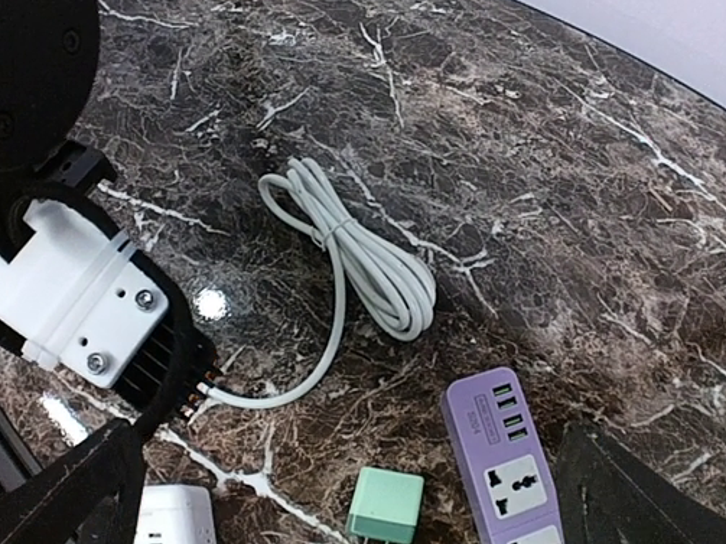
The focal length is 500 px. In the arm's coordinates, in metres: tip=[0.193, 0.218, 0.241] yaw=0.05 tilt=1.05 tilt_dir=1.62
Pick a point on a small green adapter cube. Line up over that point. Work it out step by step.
Small green adapter cube: at (387, 495)
Spot straight below the gripper: (356, 489)
Gap right in the picture ~ 0.019 m
Gap up in the picture ~ -0.004 m
Picture right, in the arm's axes = (cos(yaw), sin(yaw)) = (cos(0.05), sin(0.05)) = (0.999, 0.050)
Picture up, in the arm's axes = (-sin(yaw), cos(yaw)) = (-0.050, 0.999)
Move = gap right * picture right + gap up * picture up = 0.019 * (0.999, 0.050) + (-0.004) * (-0.050, 0.999) = (0.019, -0.003) m
Goal = tip + move = (0.193, 0.218) + (0.019, -0.003) = (0.212, 0.215) m
Distance to move = sqrt(0.019**2 + (-0.003)**2) = 0.019 m
Lined up already (within 0.02 m)? 0.019 < 0.02, so yes
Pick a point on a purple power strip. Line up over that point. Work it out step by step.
Purple power strip: at (487, 416)
Spot straight below the gripper: (356, 489)
Gap right in the picture ~ 0.082 m
Gap up in the picture ~ 0.042 m
Picture right, in the arm's axes = (cos(yaw), sin(yaw)) = (cos(0.05), sin(0.05)) = (0.999, 0.050)
Picture up, in the arm's axes = (-sin(yaw), cos(yaw)) = (-0.050, 0.999)
Move = gap right * picture right + gap up * picture up = 0.082 * (0.999, 0.050) + 0.042 * (-0.050, 0.999) = (0.080, 0.046) m
Goal = tip + move = (0.193, 0.218) + (0.080, 0.046) = (0.273, 0.264) m
Distance to move = sqrt(0.080**2 + 0.046**2) = 0.092 m
Lined up already (within 0.02 m)? 0.092 >= 0.02, so no
